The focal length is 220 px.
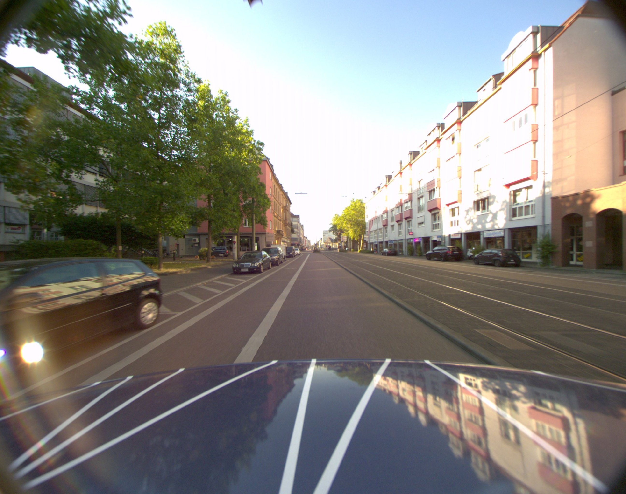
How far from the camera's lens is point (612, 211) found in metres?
14.5

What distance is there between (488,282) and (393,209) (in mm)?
41368

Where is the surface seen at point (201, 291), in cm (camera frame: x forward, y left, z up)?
(900, 461, -171)

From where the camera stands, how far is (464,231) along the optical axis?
81.4ft

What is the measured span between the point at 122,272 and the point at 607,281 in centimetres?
1668

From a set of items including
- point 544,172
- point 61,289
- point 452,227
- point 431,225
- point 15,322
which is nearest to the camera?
point 15,322

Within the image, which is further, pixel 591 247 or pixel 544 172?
pixel 544 172

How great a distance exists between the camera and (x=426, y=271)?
462 inches

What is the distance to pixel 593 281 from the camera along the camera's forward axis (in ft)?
30.0

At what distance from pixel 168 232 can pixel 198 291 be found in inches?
278

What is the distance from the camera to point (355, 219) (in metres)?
78.5

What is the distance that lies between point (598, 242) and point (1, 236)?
40.5 m

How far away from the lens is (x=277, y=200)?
4694 cm

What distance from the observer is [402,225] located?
137 feet

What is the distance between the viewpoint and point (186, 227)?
14.5m

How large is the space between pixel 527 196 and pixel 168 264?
31194 mm

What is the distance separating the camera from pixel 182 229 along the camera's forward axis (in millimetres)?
14740

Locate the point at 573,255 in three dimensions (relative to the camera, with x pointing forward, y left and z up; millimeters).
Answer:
(16873, -19911, -464)

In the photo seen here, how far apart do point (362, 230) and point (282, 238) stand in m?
34.2

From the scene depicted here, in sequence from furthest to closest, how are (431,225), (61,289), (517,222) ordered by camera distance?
(431,225) → (517,222) → (61,289)

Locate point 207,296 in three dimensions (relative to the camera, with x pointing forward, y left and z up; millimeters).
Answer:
(7966, 3857, -1700)

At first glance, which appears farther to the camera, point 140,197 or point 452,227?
point 452,227

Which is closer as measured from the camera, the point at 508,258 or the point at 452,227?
the point at 508,258
